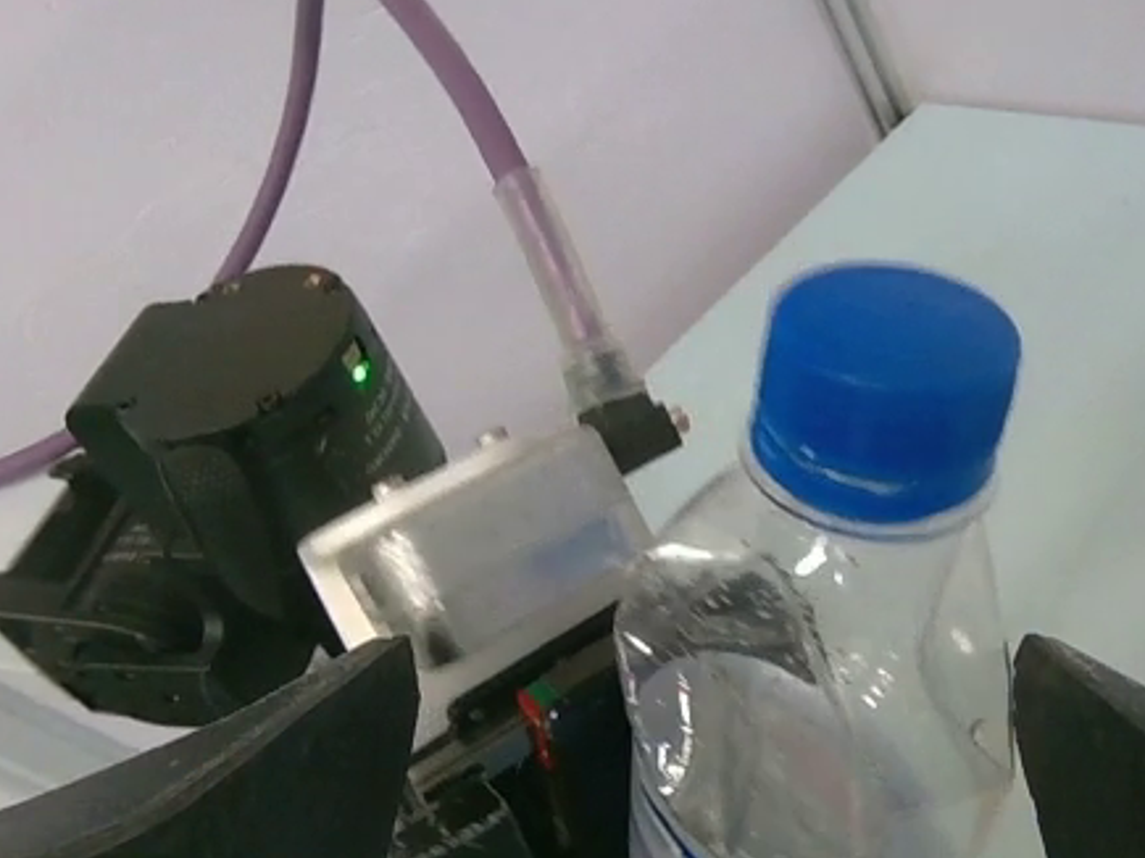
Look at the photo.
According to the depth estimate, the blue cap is 106 millimetres from the camera.
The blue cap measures 28 millimetres across.
